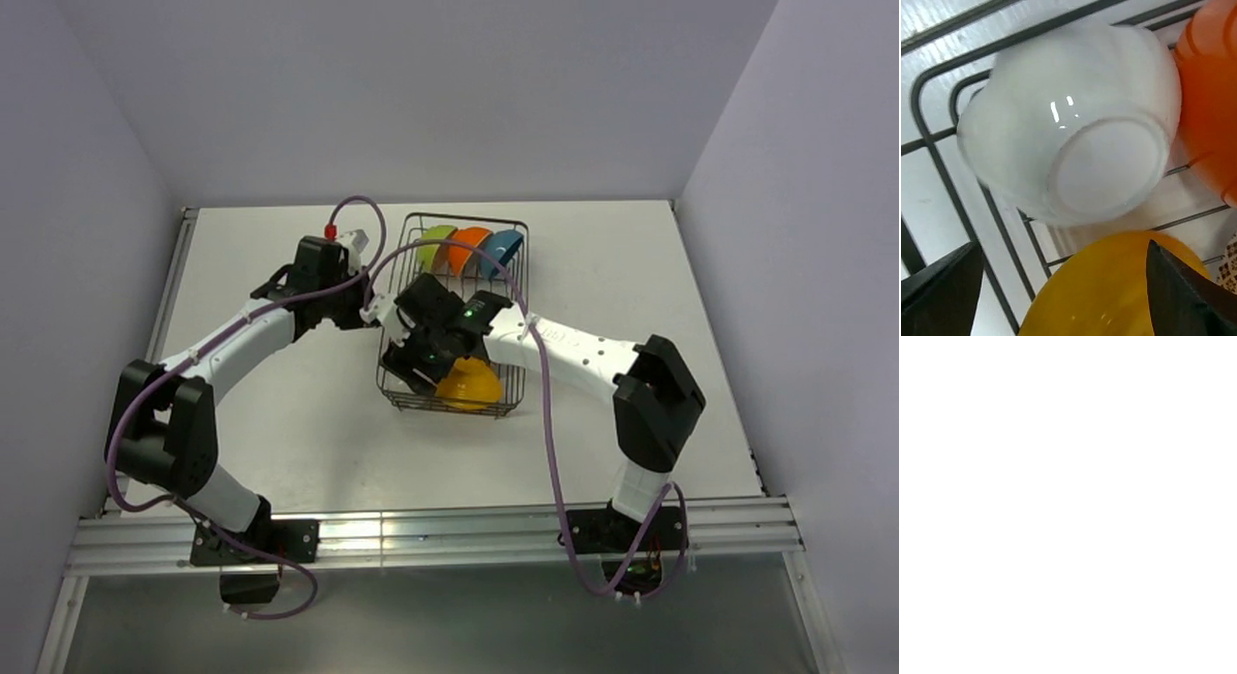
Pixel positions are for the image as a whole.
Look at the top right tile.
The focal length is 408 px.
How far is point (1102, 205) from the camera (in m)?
0.169
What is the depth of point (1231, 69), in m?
0.142
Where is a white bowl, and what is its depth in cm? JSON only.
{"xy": [1069, 123], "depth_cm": 14.1}
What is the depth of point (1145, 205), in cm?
24.2
